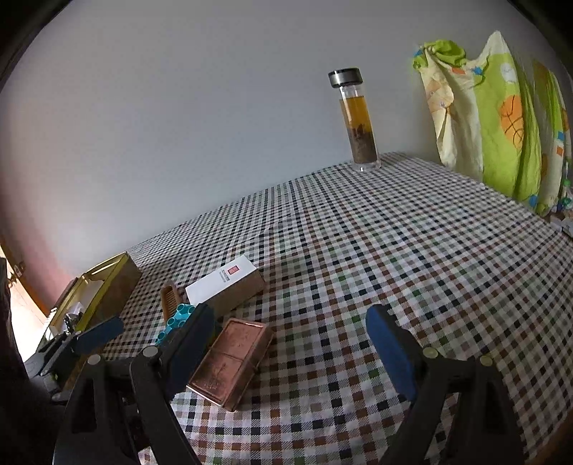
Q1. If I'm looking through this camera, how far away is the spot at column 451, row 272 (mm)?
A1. 154 mm

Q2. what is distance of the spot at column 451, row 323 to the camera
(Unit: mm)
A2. 118 mm

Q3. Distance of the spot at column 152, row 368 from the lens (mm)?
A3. 57 mm

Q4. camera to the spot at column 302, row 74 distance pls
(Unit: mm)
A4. 363 mm

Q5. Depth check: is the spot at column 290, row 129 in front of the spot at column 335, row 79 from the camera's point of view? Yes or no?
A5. no

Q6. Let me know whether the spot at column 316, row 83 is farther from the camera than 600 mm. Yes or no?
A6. no

